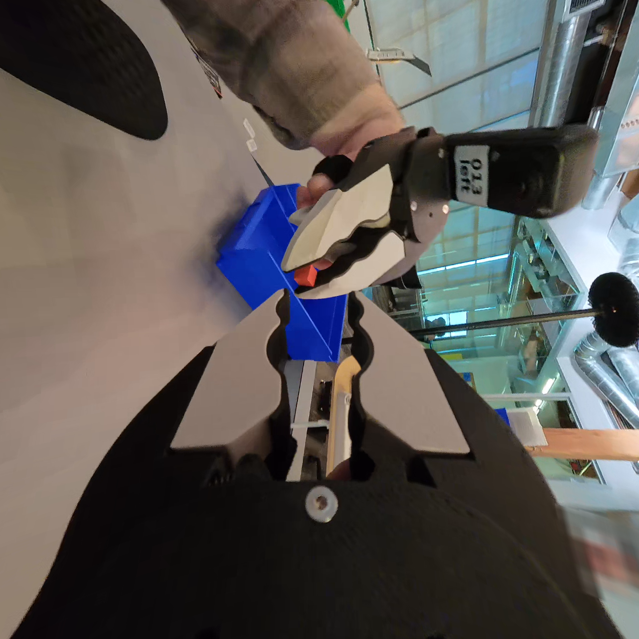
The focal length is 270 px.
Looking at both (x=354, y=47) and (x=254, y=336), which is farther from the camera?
(x=354, y=47)

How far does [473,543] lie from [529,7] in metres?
5.625

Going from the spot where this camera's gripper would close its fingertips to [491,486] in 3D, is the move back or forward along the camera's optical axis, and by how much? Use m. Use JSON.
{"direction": "back", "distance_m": 0.096}

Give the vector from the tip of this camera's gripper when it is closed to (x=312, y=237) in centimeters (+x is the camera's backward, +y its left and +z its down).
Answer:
(-0.2, 0.5, -3.3)

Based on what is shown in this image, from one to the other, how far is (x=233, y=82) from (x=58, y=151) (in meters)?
0.176

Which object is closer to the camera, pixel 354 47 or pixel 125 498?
pixel 125 498

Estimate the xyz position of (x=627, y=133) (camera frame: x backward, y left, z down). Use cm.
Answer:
(-242.5, -278.7, -168.2)

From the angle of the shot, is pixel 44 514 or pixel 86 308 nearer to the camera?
pixel 44 514

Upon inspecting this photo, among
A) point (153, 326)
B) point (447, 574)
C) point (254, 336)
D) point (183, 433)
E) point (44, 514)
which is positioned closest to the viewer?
point (447, 574)

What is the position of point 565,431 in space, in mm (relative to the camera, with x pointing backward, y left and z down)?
(-2072, -1899, 863)

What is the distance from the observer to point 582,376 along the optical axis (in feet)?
10.815

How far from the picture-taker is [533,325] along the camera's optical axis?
4.630m

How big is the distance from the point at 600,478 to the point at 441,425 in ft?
14.001

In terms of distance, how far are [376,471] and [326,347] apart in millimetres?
445

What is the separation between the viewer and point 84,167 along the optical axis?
26.2 cm

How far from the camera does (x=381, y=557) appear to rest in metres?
0.043

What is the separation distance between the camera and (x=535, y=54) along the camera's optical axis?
11.767 feet

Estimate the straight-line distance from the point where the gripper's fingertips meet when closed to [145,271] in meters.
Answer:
0.253

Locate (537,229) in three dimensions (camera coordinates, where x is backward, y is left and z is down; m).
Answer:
(-4.189, -3.404, -1.407)

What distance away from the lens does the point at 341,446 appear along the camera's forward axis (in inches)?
12.22

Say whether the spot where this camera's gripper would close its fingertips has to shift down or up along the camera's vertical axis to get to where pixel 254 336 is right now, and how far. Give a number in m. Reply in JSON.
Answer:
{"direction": "down", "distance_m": 0.021}

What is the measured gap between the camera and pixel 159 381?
302 mm

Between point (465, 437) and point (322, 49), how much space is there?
265 millimetres

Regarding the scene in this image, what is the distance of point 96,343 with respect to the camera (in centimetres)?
25.1

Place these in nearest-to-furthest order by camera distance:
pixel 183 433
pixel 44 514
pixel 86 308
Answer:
pixel 183 433 < pixel 44 514 < pixel 86 308

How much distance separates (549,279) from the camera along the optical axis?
430.6cm

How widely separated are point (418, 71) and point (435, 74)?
0.235m
